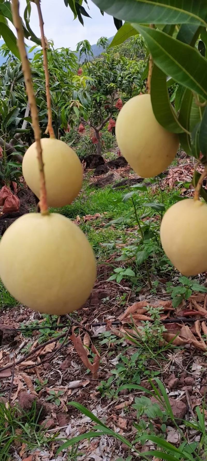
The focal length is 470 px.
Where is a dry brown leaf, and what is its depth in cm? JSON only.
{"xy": [84, 354], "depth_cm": 136.9}
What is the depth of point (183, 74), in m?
0.605
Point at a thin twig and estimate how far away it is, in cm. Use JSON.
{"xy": [149, 69], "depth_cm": 61.0}
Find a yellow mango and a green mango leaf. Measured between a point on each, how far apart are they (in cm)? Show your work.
Yellow mango: pixel (144, 138), depth ≈ 60.8 cm
Green mango leaf: pixel (163, 102), depth ≈ 58.9 cm
Gap in the image plane ≈ 4.6 cm
Depth gap = 60.8 − 58.9 = 1.9 cm
Total distance = √(gap in the image plane² + depth gap²) = √(4.6² + 1.9²) = 5.0 cm
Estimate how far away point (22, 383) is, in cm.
145.6
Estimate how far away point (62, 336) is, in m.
1.571
